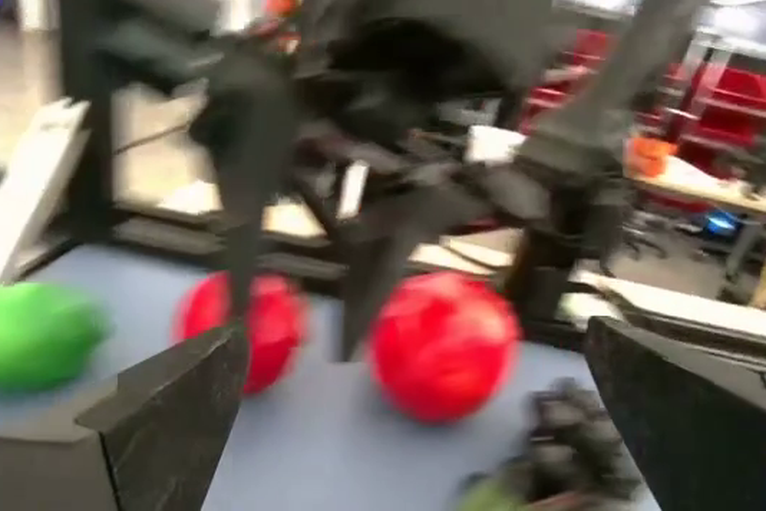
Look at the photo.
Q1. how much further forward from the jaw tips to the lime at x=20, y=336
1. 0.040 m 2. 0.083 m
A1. 2. 0.083 m

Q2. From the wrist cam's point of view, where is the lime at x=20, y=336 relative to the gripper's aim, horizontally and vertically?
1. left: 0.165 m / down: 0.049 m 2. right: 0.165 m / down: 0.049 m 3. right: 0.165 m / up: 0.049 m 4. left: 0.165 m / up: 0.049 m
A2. 1. left: 0.165 m / down: 0.049 m

